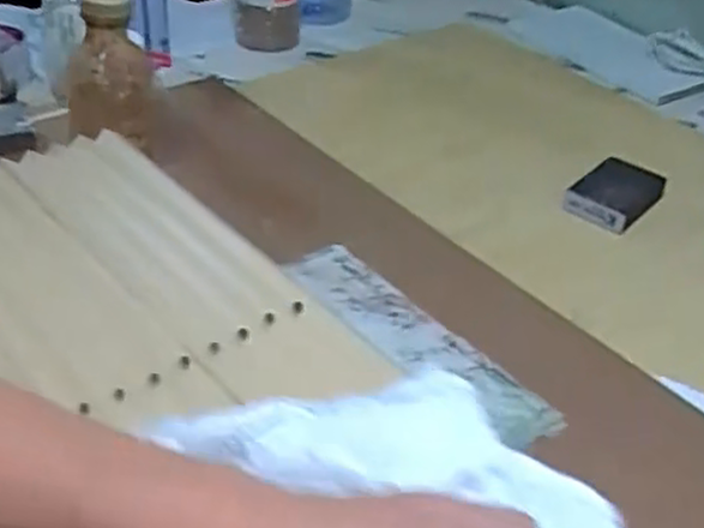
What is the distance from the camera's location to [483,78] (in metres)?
1.178

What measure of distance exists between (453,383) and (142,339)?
0.626 ft

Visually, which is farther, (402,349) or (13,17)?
(13,17)

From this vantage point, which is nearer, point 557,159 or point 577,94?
point 557,159

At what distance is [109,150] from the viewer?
2.253ft

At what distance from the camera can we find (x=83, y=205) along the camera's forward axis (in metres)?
0.631

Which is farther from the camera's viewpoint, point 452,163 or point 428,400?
point 452,163

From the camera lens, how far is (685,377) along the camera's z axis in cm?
73.1

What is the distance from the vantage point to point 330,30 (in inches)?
52.36

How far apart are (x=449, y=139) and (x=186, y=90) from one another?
323 millimetres

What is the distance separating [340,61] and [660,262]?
51.8 centimetres

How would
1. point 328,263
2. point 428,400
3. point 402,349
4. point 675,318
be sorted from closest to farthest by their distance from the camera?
point 428,400 < point 402,349 < point 328,263 < point 675,318

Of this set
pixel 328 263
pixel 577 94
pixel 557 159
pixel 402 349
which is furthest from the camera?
pixel 577 94

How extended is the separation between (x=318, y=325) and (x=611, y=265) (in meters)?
0.392

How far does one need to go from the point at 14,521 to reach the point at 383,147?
0.759 metres

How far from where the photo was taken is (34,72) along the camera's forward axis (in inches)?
43.98

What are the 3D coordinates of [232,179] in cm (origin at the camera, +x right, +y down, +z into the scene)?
(-11.7, -8.3, 86.7)

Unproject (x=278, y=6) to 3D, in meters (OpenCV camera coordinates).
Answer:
(-0.099, -0.350, 1.203)

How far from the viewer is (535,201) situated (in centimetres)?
91.2

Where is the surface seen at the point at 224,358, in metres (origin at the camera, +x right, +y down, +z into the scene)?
(-0.075, 0.055, 0.523)

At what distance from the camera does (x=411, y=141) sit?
3.434 ft

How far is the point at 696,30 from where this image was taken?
1.260m

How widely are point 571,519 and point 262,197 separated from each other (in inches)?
20.16
